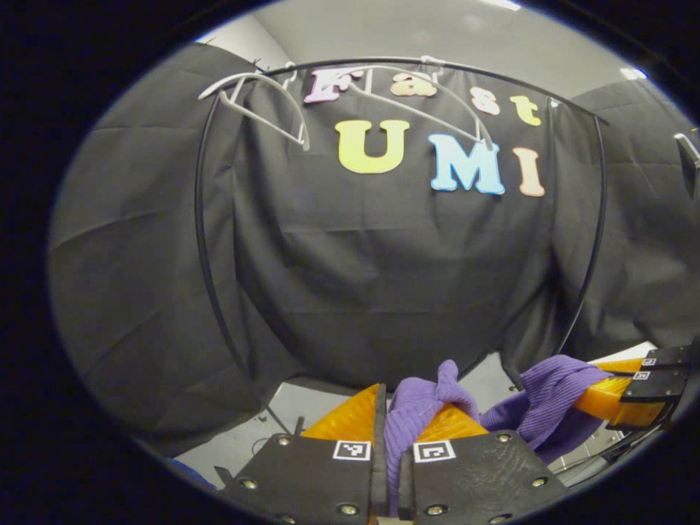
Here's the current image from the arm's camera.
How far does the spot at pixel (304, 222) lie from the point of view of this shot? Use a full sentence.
The spot at pixel (304, 222) sits 93.4 cm from the camera.
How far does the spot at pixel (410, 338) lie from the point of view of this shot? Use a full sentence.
The spot at pixel (410, 338) sits 97.2 cm from the camera.
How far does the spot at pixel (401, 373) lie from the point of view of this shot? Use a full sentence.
The spot at pixel (401, 373) sits 102.7 cm from the camera.
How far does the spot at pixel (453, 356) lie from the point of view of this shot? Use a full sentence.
The spot at pixel (453, 356) sits 100.0 cm from the camera.
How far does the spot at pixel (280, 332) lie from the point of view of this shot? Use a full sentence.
The spot at pixel (280, 332) sits 105.9 cm from the camera.
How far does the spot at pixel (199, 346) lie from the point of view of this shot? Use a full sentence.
The spot at pixel (199, 346) sits 72.2 cm from the camera.
